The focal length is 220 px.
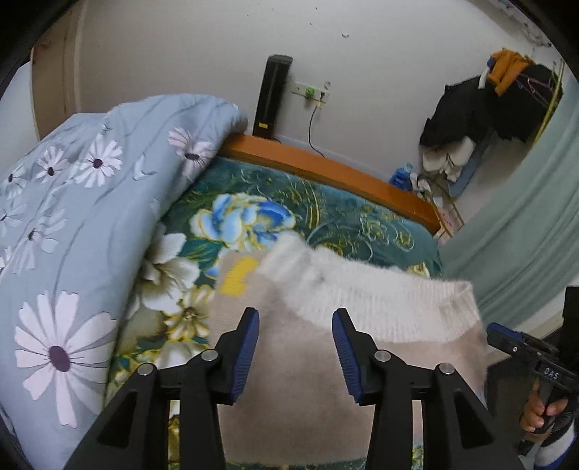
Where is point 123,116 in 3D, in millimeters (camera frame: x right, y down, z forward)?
(-358, -292, 303)

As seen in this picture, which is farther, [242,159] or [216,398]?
[242,159]

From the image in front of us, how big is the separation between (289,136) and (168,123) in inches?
46.53

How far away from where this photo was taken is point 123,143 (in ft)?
0.984

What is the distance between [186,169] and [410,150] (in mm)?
1567

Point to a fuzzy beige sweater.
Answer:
(325, 361)

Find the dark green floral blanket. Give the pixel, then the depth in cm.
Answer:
(325, 213), 45.3 cm

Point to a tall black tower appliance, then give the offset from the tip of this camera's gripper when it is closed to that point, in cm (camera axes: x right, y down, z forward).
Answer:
[269, 97], offset (-13.5, -97.6, 97.0)

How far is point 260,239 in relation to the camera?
1.269 ft

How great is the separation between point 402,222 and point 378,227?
98 millimetres

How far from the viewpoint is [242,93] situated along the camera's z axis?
3.541ft

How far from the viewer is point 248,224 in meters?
0.400

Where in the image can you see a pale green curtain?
(524, 224)

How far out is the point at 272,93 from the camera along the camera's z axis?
3.544 feet

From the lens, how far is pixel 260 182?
473 millimetres

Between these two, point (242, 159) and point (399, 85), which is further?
point (399, 85)

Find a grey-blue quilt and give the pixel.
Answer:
[65, 224]

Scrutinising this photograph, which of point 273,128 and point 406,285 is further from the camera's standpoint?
point 273,128

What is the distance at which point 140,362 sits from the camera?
0.218 metres

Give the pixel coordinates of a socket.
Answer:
(309, 92)

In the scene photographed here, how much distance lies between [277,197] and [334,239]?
15.0cm

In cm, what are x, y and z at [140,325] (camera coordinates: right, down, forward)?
(-21.0, 10.0, 24.6)

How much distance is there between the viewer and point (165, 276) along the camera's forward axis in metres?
0.300
